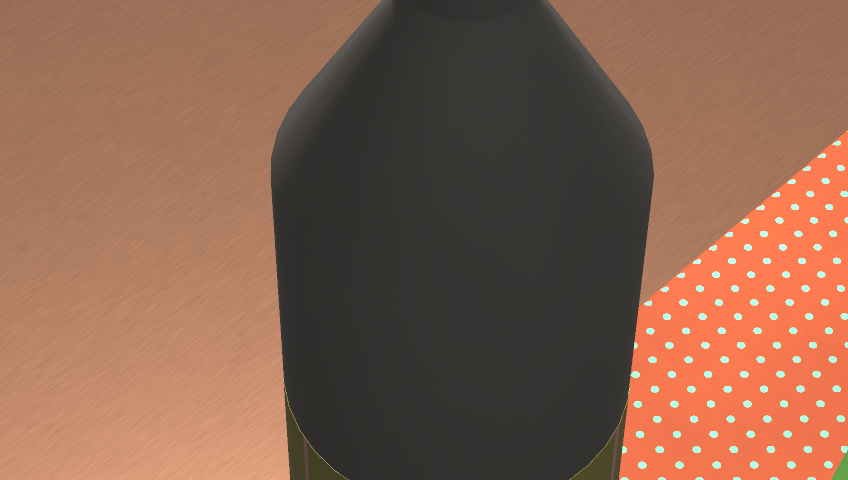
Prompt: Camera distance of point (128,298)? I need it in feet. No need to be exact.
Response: 5

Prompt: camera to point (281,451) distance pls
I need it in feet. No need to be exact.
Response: 5

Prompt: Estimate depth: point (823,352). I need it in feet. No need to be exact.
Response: 3

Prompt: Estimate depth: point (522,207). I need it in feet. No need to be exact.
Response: 2

